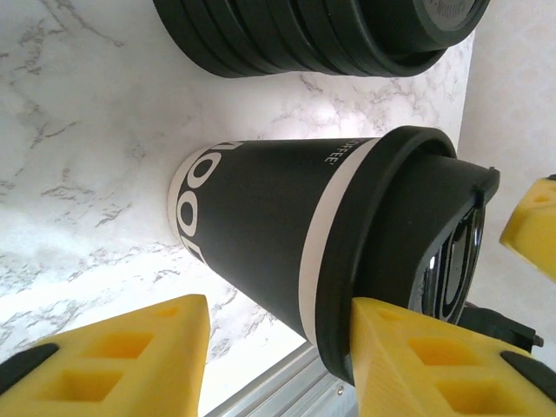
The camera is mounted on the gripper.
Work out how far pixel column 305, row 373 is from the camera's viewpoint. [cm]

30.6 centimeters

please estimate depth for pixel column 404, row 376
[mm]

57 millimeters

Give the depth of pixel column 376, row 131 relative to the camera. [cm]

33.3 centimeters

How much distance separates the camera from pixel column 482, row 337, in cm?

6.9 centimeters

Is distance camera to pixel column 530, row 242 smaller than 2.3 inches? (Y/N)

N

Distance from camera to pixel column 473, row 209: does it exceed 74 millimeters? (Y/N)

Y

